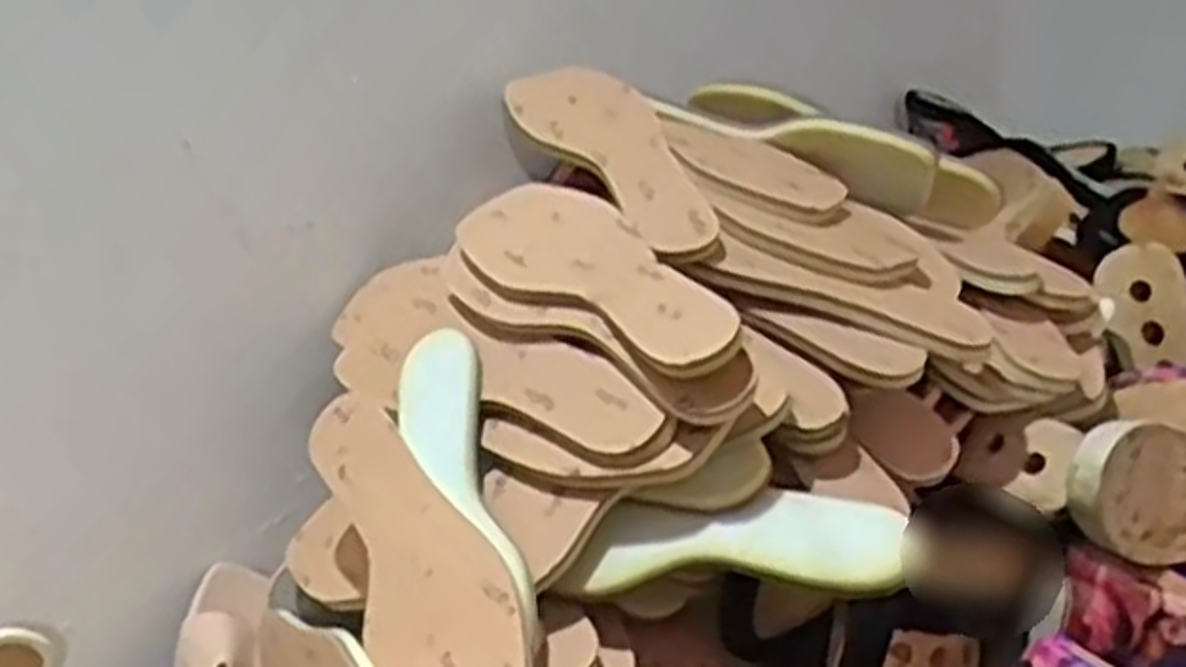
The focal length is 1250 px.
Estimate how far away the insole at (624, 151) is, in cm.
82.4
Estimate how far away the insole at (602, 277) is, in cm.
71.9
